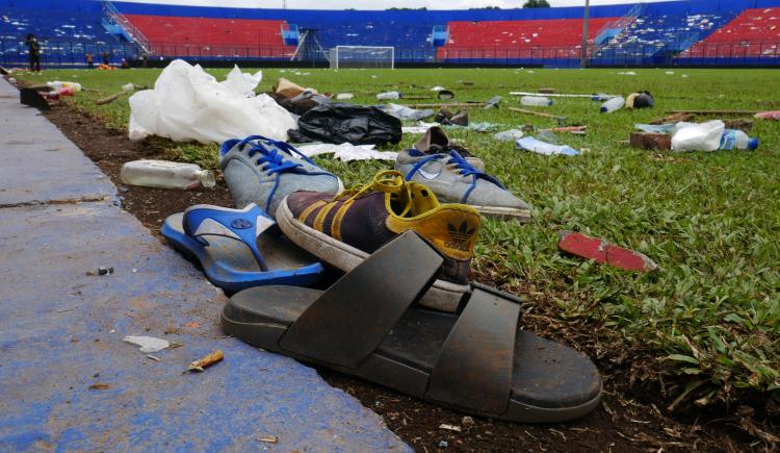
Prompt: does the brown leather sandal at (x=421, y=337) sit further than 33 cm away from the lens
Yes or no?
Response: Yes.

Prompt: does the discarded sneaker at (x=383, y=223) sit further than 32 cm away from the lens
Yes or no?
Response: Yes.

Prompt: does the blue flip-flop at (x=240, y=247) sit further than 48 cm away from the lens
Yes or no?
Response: Yes.

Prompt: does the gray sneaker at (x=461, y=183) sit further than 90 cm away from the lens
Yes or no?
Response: Yes.

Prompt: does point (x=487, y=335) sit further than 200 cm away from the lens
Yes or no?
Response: No.

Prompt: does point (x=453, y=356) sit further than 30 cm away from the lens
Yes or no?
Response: Yes.

